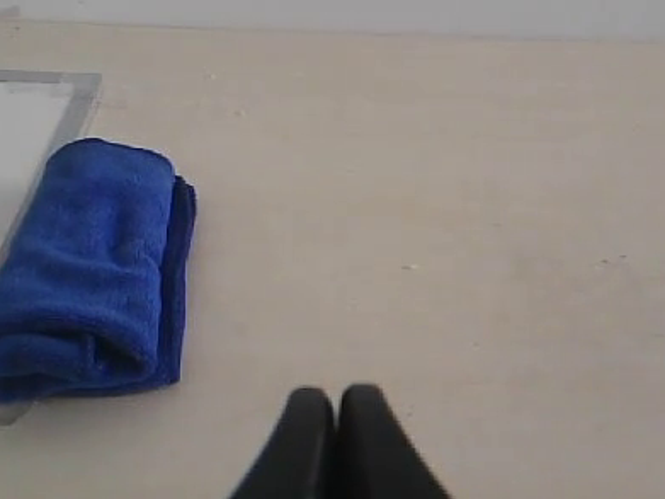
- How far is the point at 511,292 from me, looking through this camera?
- 415 millimetres
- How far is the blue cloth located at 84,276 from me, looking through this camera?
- 354 millimetres
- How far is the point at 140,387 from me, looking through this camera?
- 352 millimetres
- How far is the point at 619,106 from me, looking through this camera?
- 579 millimetres
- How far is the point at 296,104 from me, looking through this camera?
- 564 millimetres
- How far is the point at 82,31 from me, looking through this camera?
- 641 millimetres
